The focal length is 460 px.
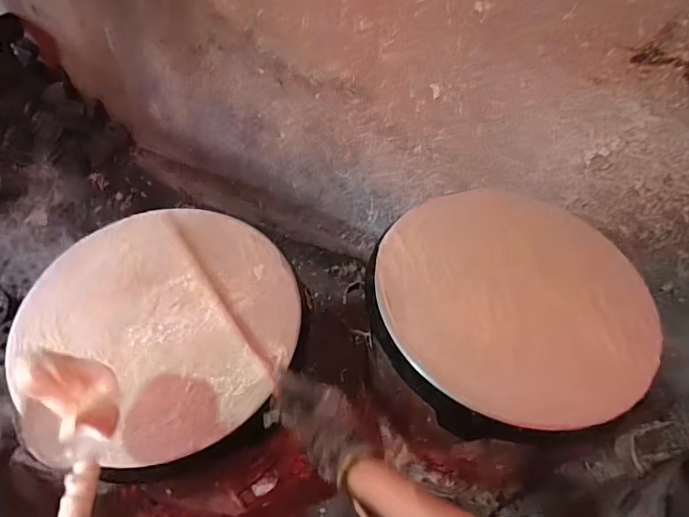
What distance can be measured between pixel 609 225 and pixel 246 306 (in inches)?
41.34

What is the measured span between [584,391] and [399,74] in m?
0.833

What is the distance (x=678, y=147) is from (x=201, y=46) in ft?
4.043

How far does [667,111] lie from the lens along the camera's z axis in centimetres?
99.3

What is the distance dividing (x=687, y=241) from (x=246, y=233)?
3.748 feet

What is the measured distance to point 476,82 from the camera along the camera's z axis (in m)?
1.081

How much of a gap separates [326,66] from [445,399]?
0.928 metres

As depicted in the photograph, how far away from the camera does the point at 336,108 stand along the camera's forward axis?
128.4cm

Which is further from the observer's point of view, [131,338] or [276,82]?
[276,82]

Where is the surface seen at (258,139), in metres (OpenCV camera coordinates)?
(-0.295, -0.401, 1.529)

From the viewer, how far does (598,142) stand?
1.088 metres

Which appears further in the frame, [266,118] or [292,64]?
[266,118]

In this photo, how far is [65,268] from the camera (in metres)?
0.635

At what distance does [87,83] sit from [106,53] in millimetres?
213

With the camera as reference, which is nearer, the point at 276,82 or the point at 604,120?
the point at 604,120

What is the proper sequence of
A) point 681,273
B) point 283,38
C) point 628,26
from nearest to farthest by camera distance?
point 628,26 < point 283,38 < point 681,273

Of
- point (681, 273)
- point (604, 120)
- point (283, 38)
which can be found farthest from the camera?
point (681, 273)

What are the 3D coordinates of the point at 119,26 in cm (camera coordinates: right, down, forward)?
(-72.0, -74.0, 141.1)

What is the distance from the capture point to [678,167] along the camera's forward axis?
108.2 cm

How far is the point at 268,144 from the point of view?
1.526 metres

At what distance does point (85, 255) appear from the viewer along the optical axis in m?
0.650

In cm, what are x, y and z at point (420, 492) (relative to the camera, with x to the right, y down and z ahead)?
(6.5, 20.3, 40.4)

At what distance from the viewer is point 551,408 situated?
57.6 centimetres
